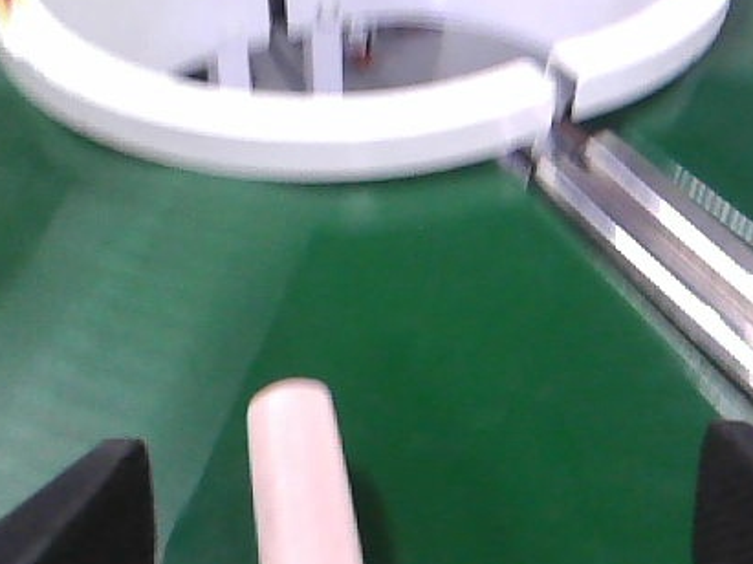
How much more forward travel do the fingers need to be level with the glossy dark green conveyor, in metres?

Roughly 0.308 meters.

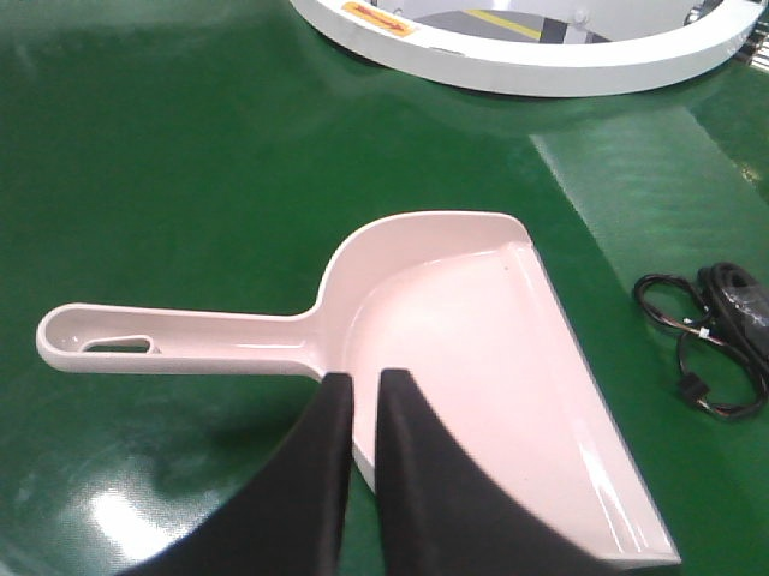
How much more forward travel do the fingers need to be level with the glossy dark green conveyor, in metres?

Roughly 0.395 meters.

